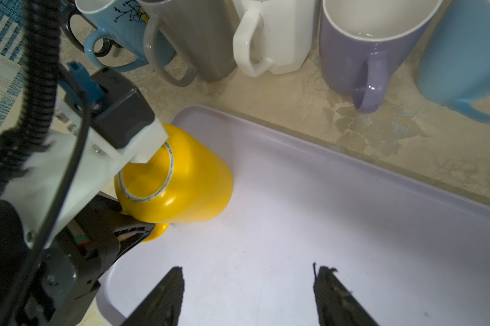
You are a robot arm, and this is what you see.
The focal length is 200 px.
Which direction, as seen by the camera, would carry the light blue mug at (x=482, y=54) away from the handle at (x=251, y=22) rather than toward it: right or left?
right
To get closer to the gray mug at (x=187, y=12), which way should the gripper slide sideways in the camera's view, left or right?
left
If a person looks straight into the lens, is the light blue mug at (x=482, y=54) on their left side relative to the handle?
yes
If this photo were flipped upside down, would the light blue mug at (x=482, y=54) appear above the yellow mug at (x=177, y=188)?
no
